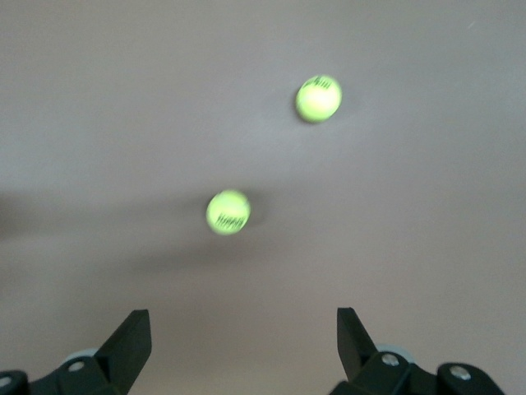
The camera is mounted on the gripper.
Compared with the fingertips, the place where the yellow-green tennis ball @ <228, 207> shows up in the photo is higher.
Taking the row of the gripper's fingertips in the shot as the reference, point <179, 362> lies below it.
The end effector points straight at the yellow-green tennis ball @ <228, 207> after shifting 4 centimetres to the left and 1 centimetre up.
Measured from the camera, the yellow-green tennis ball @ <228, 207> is 51 centimetres away.
